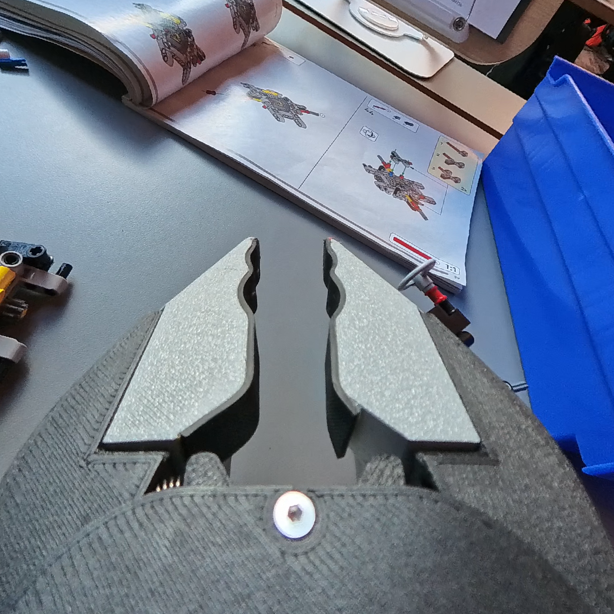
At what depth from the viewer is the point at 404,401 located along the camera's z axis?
0.074m

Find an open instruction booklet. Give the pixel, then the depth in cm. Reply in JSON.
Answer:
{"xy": [282, 130], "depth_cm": 26.3}

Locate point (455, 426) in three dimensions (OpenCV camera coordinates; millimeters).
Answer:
(28, 22, 70)

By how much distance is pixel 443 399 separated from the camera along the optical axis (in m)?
0.075

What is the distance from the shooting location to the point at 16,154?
0.183 metres

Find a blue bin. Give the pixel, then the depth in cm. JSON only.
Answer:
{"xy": [596, 265], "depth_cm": 19.7}

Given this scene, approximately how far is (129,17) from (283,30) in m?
0.213

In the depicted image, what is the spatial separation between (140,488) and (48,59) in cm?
30.7

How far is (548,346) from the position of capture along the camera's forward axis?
21.8cm

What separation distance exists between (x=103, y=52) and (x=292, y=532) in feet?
0.915

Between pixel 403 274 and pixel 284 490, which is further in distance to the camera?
pixel 403 274

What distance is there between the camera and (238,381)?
7.6cm

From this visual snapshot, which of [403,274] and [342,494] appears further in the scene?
[403,274]

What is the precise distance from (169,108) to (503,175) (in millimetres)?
283

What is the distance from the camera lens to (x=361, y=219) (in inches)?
9.67

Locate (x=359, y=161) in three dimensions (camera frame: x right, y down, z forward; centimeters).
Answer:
(4.3, -12.2, 28.0)

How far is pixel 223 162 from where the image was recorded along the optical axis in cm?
23.4

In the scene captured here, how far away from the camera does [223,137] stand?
9.37 inches
